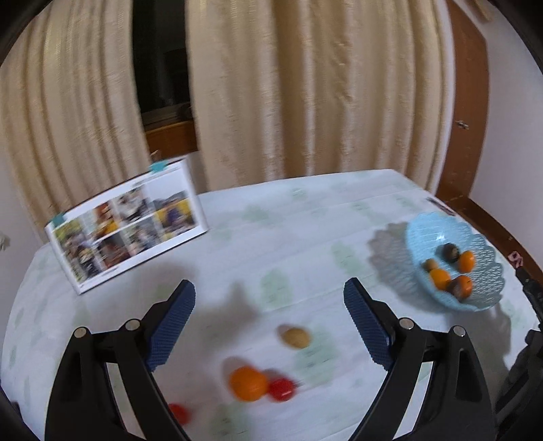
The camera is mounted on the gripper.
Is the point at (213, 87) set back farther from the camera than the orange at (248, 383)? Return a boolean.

true

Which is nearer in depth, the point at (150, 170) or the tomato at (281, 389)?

Should be the tomato at (281, 389).

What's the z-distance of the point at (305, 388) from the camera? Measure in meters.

I'd estimate 0.17m.

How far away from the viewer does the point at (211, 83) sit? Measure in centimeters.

Roughly 50cm.

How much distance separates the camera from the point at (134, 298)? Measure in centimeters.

It's roughly 26cm from the lens.

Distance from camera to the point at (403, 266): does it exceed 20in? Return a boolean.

false

